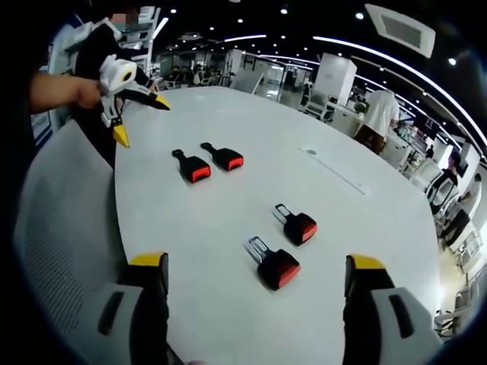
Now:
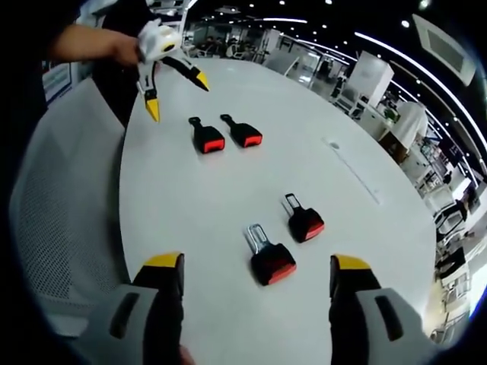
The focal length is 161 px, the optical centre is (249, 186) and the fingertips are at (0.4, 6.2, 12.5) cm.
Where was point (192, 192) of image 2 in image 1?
[188, 219]
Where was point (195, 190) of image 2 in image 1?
[192, 216]
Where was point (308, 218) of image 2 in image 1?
[301, 222]
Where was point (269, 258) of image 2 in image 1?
[274, 264]
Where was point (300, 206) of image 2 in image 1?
[290, 213]
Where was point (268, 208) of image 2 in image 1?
[261, 221]
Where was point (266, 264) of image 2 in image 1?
[273, 270]
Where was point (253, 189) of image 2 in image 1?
[245, 206]
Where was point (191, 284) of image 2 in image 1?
[201, 298]
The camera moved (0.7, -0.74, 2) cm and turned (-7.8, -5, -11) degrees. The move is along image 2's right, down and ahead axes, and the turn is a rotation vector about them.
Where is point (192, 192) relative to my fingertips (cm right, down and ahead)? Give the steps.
In image 1: (188, 219)
Lens distortion: too large to triangulate
Depth ~ 25.1 cm
Right of the camera ~ -9.4 cm
Down from the camera ~ 1.1 cm
Offset = (right, down, depth) - fingertips = (-9.4, 1.1, 25.1) - (0.4, 6.2, 12.5) = (-9.8, -5.1, 12.6) cm
Between the fingers? no
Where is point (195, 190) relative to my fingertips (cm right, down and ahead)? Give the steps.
In image 1: (192, 216)
Lens distortion: too large to triangulate
Depth ~ 25.5 cm
Right of the camera ~ -8.8 cm
Down from the camera ~ 0.7 cm
Offset = (right, down, depth) - fingertips = (-8.8, 0.7, 25.5) - (0.4, 6.2, 12.5) = (-9.2, -5.5, 13.0) cm
Between the fingers? no
